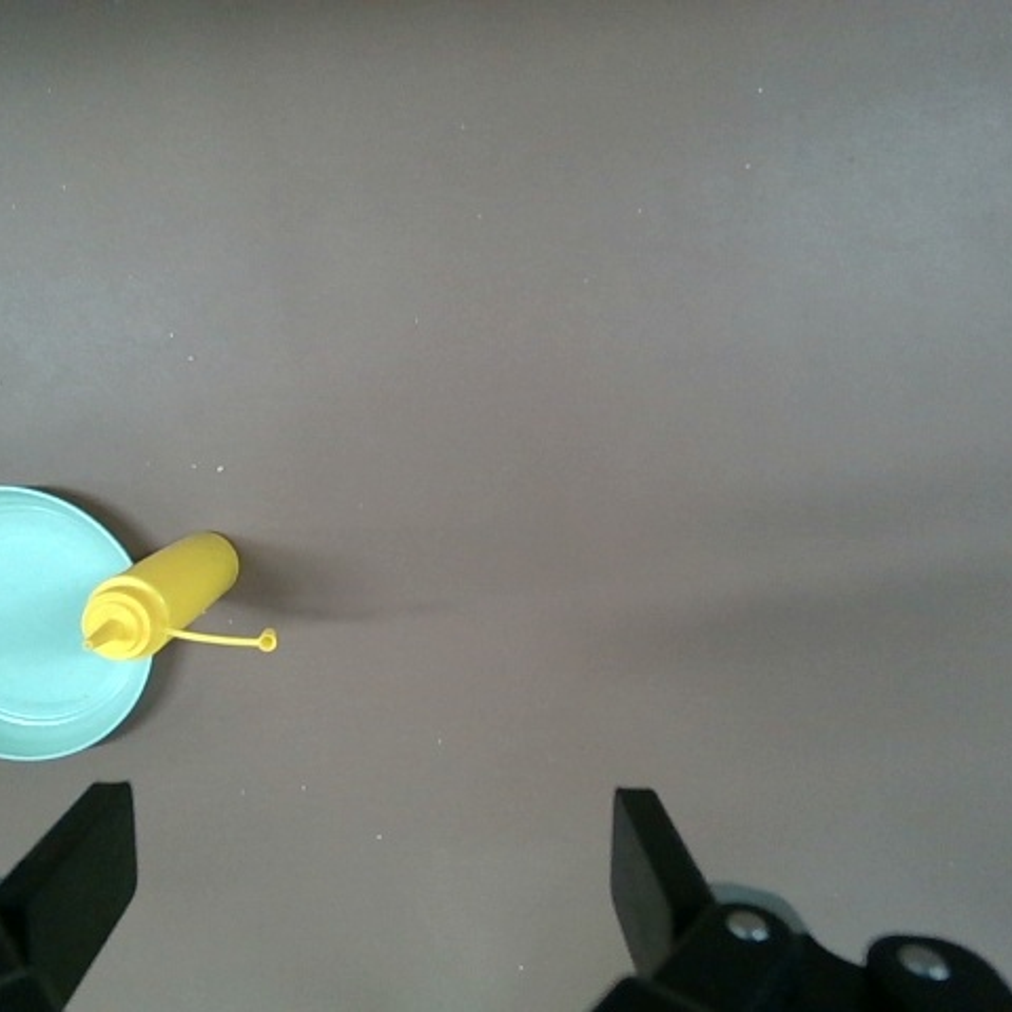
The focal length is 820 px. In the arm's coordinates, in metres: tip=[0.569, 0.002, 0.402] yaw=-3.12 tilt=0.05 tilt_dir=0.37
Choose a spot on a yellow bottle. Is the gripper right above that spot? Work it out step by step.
Yellow bottle: at (146, 606)
Where the gripper would land: (443, 517)
Error right in the picture ~ -0.153 m
Error up in the picture ~ -0.026 m
Picture right, in the arm's axes = (cos(yaw), sin(yaw)) = (cos(-3.12), sin(-3.12)) = (-1.000, -0.022)
Picture up, in the arm's axes = (-sin(yaw), cos(yaw)) = (0.022, -1.000)
Move = error right * picture right + error up * picture up = -0.153 * (-1.000, -0.022) + (-0.026) * (0.022, -1.000) = (0.152, 0.029) m
Target = tip + move = (0.569, 0.002) + (0.152, 0.029) = (0.721, 0.031) m
Distance to move = sqrt(0.152**2 + 0.029**2) = 0.155 m
Lined up (within 0.02 m)? 0.155 >= 0.02, so no
